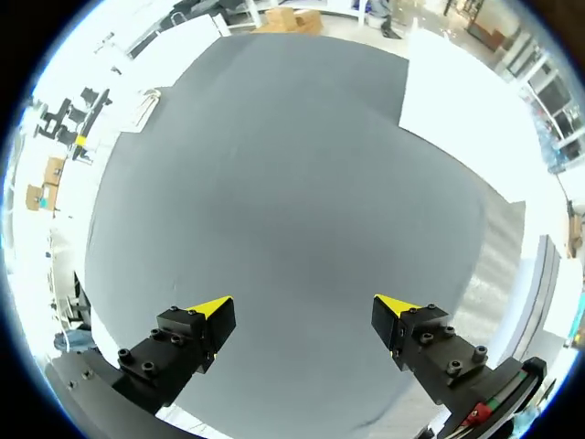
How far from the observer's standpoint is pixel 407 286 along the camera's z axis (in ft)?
0.98

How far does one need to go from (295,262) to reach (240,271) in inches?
4.02

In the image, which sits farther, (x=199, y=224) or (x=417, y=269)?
(x=199, y=224)

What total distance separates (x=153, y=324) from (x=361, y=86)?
78.2cm

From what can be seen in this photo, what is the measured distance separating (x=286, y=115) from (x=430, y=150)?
30.9cm

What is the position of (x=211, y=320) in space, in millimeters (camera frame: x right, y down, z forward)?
(-46, 47, 82)

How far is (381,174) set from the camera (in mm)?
322

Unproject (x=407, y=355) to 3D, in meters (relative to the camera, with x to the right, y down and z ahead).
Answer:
(0.045, 0.056, 0.062)

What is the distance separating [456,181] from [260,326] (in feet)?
1.60

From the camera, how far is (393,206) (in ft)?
1.03

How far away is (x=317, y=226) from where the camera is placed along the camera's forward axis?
1.066 feet

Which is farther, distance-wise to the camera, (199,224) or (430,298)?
(199,224)

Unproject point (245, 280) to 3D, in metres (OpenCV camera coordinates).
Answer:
(-0.105, 0.095, 0.328)

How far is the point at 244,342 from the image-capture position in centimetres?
31.6

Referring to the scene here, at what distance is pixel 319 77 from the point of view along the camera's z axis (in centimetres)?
35.6

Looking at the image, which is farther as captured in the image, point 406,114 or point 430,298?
point 406,114

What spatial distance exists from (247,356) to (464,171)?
23.80 inches

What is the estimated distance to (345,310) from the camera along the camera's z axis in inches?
12.05

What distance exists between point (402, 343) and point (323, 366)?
1.018 ft

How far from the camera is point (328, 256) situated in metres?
0.32

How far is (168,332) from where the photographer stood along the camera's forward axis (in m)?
0.06
